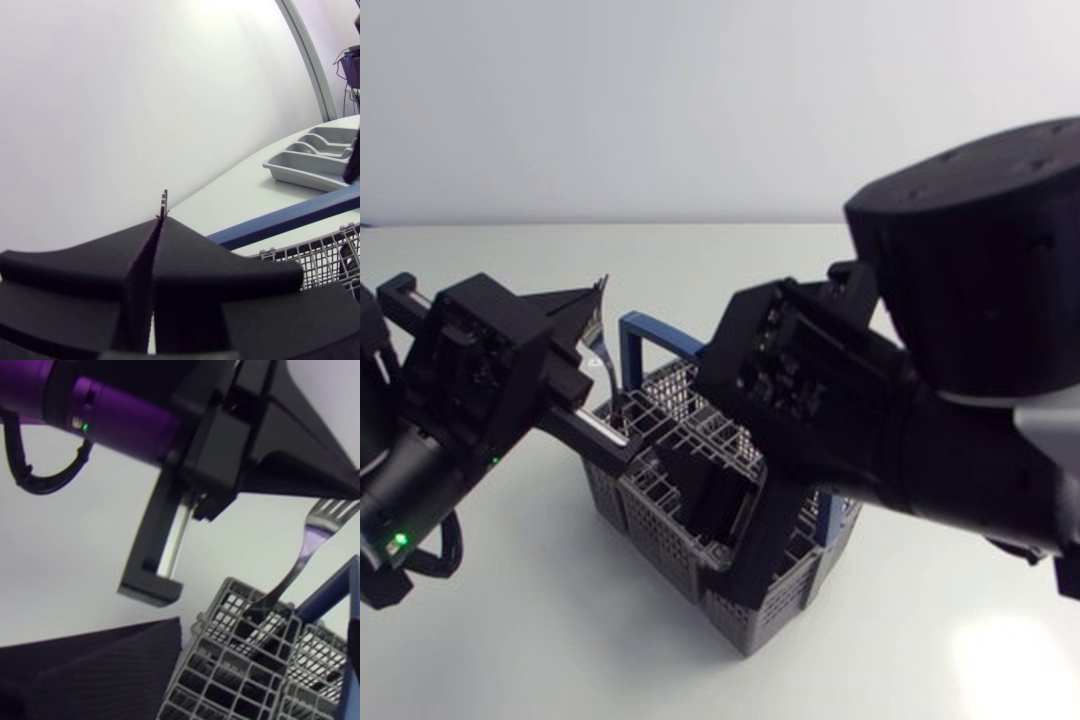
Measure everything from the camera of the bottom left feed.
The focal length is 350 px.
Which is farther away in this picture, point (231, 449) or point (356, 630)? Point (231, 449)
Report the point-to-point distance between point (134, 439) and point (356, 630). About 108 mm
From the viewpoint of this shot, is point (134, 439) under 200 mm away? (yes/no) Yes
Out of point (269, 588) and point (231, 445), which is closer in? Point (231, 445)
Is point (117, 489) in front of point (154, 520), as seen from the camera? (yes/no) No
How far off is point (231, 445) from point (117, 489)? About 390 mm
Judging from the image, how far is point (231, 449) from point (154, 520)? About 39 mm
